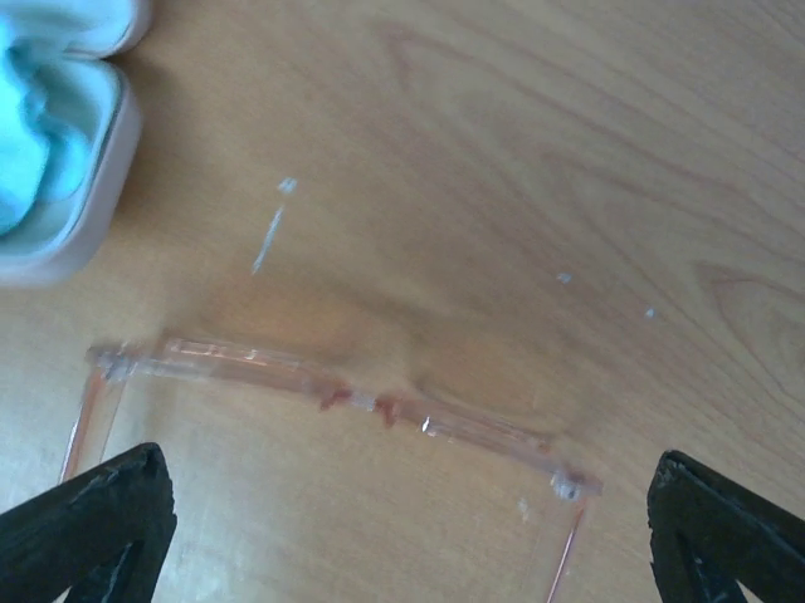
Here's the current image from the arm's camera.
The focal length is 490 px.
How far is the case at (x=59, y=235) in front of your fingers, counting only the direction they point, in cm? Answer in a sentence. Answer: The forward offset of the case at (x=59, y=235) from the gripper's fingertips along the gripper's axis is 4.9 centimetres.
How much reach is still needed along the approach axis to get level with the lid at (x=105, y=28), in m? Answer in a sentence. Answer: For the fingertips to be even with the lid at (x=105, y=28), the arm must advance 0.099 metres.
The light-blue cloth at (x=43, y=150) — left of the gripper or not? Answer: Yes
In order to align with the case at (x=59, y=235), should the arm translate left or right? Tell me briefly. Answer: Measured against the claw, the case at (x=59, y=235) lies left.
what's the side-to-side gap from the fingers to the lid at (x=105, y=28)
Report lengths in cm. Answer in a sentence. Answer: To line the gripper up with the lid at (x=105, y=28), it needs to move 9.3 centimetres to the left.
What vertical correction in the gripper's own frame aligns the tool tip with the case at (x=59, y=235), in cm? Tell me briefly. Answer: Shift 2.9 centimetres up.
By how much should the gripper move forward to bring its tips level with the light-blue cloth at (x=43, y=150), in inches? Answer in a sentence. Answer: The fingertips would draw even with the light-blue cloth at (x=43, y=150) after a forward move of 2.9 inches.
